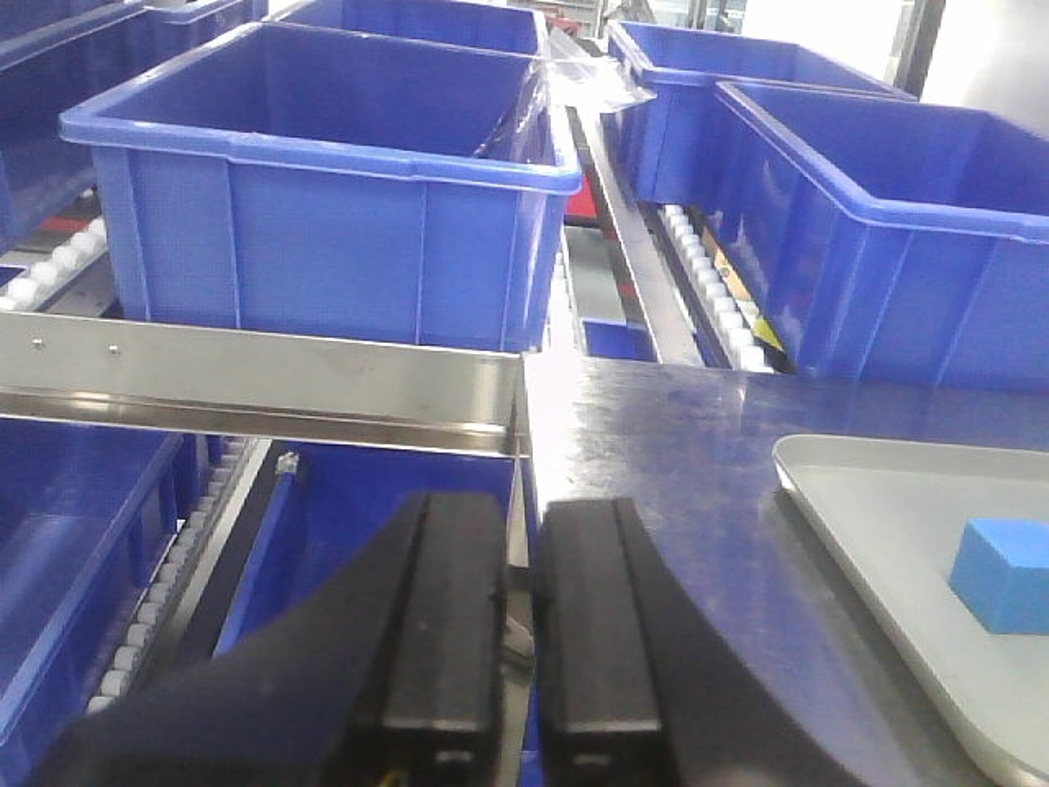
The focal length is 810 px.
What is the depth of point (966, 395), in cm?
61.8
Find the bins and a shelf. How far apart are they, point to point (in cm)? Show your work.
Bins: pixel (326, 215), depth ~ 57.1 cm
Shelf: pixel (248, 376), depth ~ 63.2 cm
Offset in the image plane ~ 13.8 cm
Depth offset = 63.2 - 57.1 = 6.1 cm
Total distance = sqrt(offset in the image plane**2 + depth offset**2) = sqrt(13.8**2 + 6.1**2) = 15.1 cm
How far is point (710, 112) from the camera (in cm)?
97.4
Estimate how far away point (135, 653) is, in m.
1.045
